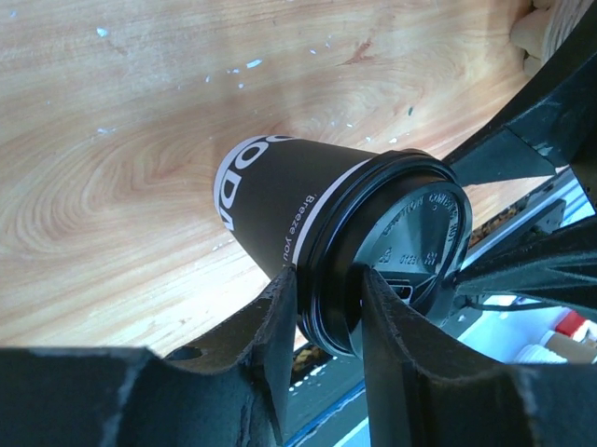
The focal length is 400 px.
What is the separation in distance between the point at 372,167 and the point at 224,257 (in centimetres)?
13.3

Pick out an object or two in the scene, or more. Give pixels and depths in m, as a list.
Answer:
- cup (271, 201): 0.167 m

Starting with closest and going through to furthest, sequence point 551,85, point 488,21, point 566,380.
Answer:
point 566,380 < point 551,85 < point 488,21

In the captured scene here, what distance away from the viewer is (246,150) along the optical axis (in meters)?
0.210

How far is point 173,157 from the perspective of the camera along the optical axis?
0.677 ft

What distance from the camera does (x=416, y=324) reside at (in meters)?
0.090

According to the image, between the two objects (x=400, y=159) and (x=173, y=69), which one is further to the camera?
(x=173, y=69)

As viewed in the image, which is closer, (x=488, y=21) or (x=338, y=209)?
(x=338, y=209)

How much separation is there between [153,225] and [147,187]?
0.021 m

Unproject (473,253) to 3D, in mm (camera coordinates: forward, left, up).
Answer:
(438, -197, -34)

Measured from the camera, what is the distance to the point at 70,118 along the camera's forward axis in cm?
17.6

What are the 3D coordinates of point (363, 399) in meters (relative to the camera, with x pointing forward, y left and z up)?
(0.403, -0.066, -0.180)

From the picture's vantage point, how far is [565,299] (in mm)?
164

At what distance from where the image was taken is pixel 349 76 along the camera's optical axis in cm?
25.0

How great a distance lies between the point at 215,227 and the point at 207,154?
4.3 cm

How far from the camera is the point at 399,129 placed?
11.56 inches

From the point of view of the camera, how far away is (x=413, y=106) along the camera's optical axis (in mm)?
292

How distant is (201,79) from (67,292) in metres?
0.121
